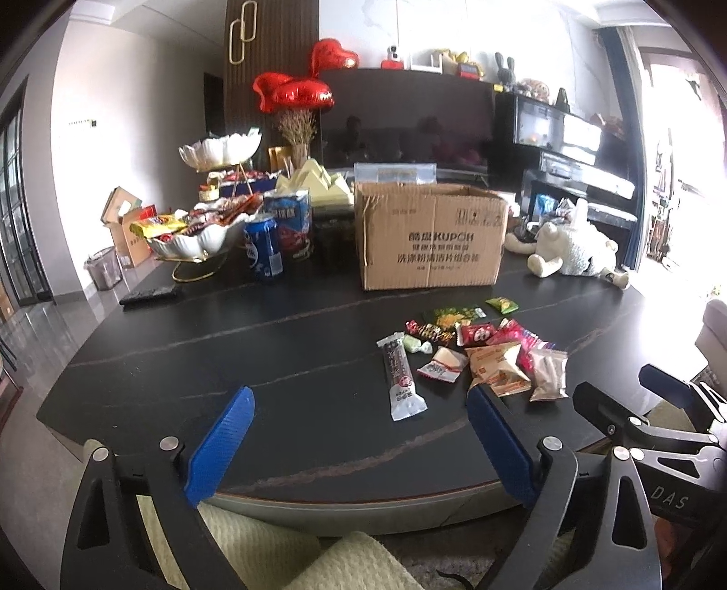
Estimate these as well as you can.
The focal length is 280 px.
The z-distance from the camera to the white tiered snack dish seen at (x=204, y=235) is 41.4 cm.
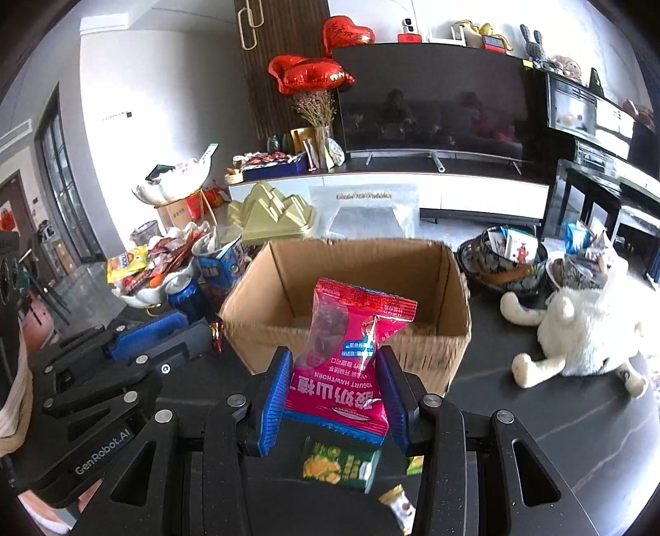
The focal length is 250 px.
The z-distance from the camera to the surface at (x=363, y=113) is 126.2 cm.
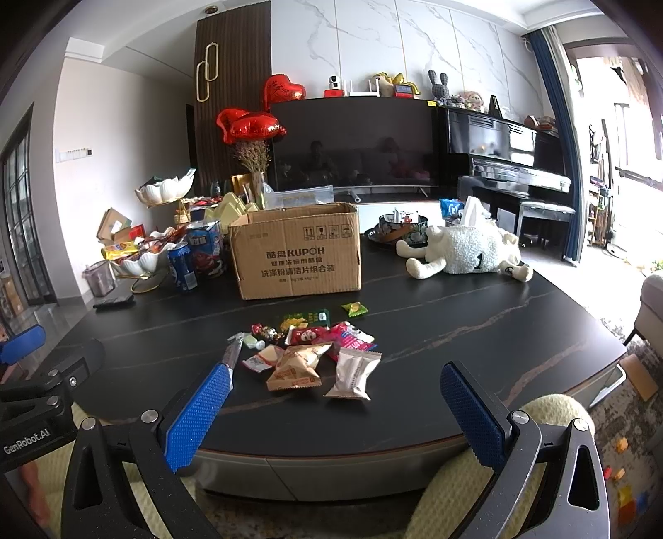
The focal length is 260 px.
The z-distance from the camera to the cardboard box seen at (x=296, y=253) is 44.2 cm.
